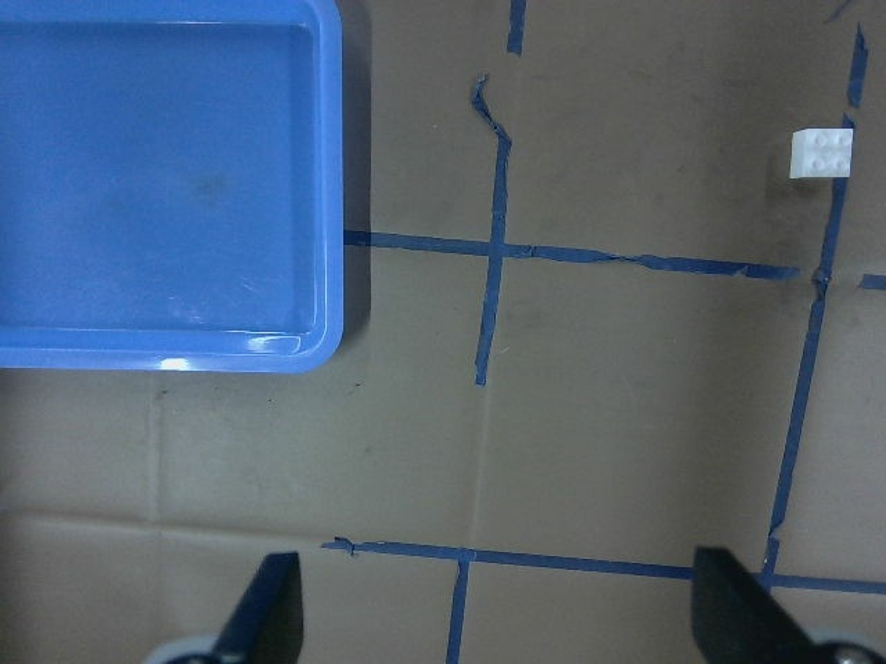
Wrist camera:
the tray at pixel [337, 206] L/R of the fingertips - Left
up/down move to align with the tray at pixel [337, 206] (tool frame) - Up by 11.1 centimetres
remaining end effector advance to the tray at pixel [337, 206] - 28.6 centimetres
